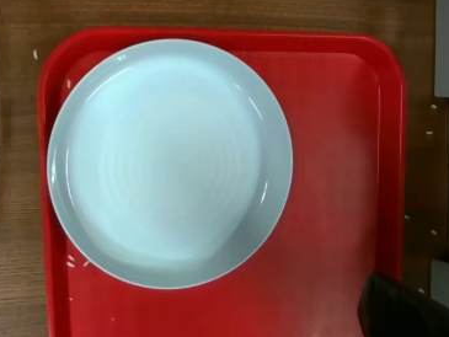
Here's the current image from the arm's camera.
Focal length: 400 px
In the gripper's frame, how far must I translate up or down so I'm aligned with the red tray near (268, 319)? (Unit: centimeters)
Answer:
down 21.0 centimeters
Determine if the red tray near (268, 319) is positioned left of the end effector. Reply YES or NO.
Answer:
NO
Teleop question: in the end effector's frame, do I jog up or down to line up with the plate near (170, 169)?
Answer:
down
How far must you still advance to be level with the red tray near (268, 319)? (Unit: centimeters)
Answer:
approx. 17.4 centimeters
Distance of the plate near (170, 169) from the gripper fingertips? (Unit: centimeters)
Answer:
approx. 22.0 centimeters
